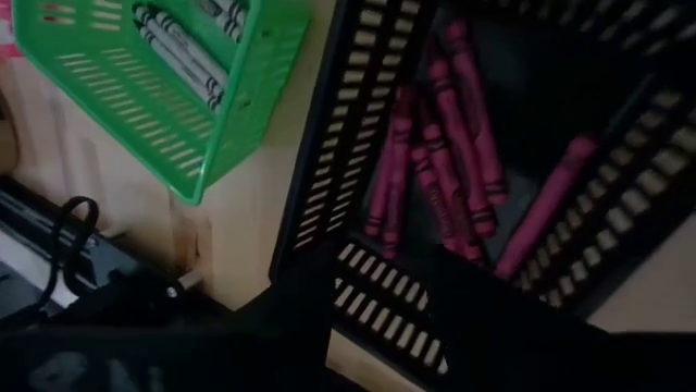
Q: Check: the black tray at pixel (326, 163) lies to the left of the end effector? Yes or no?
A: Yes
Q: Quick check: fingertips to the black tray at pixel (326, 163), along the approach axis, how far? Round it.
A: 4 cm from the fingertips.
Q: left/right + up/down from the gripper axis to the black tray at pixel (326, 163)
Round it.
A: It's 2 cm to the left and 2 cm up in the gripper's frame.
